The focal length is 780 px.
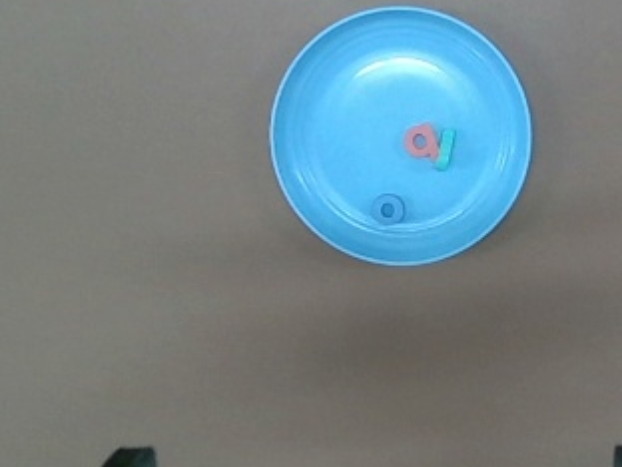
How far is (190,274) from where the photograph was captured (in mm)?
656

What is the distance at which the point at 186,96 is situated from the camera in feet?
2.035

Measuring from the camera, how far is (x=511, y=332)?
0.626m

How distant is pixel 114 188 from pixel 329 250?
0.178 metres

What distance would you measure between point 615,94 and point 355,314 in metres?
0.273

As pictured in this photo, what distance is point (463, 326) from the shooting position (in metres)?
0.632

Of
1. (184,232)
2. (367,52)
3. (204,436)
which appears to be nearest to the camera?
(367,52)

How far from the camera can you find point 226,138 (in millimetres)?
624

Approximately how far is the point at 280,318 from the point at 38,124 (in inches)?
9.64

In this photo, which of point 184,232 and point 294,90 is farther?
point 184,232

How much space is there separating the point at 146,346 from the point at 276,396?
0.115 metres

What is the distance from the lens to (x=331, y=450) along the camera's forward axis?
67.6 centimetres

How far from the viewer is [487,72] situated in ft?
1.858

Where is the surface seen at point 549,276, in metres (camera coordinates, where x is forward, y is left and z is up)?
(0.610, -0.192, -0.035)

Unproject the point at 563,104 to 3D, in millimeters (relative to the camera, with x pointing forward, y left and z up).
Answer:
(575, -195, 99)

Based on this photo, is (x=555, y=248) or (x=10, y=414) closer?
(x=555, y=248)

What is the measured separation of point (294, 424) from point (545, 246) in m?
0.259

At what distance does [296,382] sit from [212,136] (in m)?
0.214

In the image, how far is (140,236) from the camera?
655mm

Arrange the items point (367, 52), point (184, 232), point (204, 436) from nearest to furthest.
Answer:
point (367, 52), point (184, 232), point (204, 436)

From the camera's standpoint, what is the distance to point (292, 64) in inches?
22.71

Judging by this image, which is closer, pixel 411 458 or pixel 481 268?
pixel 481 268

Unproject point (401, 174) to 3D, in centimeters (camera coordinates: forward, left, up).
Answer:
(60.3, -7.1, 4.6)
